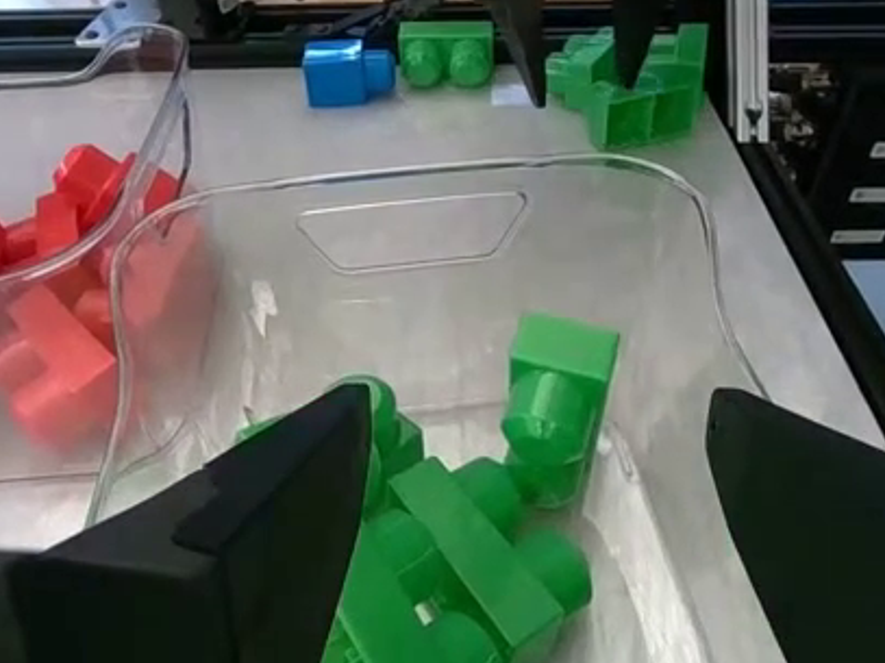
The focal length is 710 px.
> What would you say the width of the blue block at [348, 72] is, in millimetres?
57 millimetres
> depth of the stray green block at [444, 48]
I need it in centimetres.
47.4 centimetres
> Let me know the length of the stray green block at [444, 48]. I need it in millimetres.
61 millimetres
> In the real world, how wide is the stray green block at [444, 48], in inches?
1.4 inches
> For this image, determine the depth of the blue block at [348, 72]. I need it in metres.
0.456 metres
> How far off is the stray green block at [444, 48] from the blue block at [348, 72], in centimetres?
6.8 centimetres
